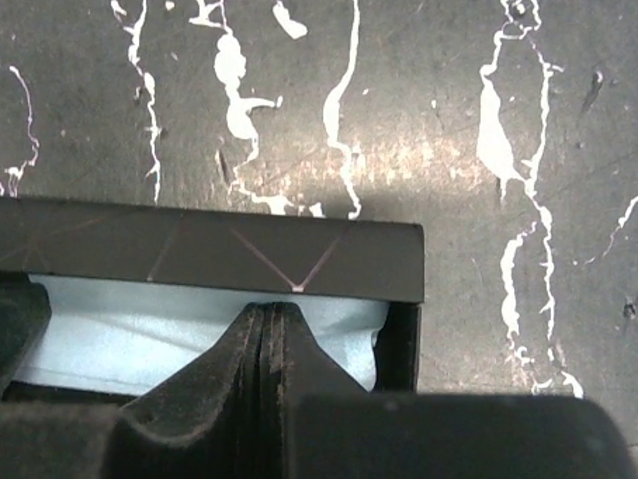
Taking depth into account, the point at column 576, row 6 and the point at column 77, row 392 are 17.3 cm apart.
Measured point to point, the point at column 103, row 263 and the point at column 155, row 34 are 7.0 cm apart.
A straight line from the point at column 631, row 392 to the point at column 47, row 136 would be 17.8 cm long.
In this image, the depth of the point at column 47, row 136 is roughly 15.3 cm.
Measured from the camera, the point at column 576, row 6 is 15.2 cm away.
